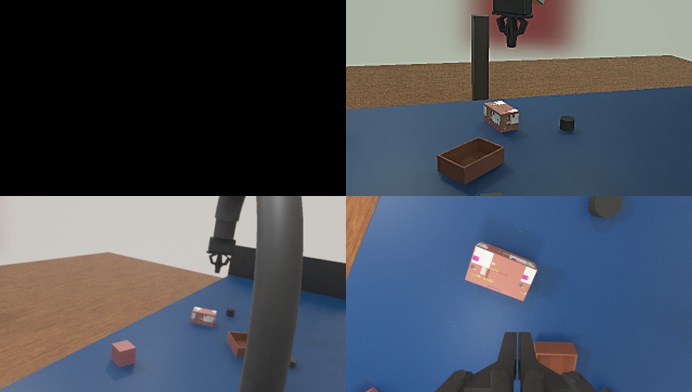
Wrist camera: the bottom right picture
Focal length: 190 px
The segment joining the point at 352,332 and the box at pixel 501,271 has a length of 28.8cm.
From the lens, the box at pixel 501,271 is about 23.4cm away.
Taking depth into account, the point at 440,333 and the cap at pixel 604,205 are 30.3cm apart.
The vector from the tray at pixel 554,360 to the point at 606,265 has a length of 18.1cm.
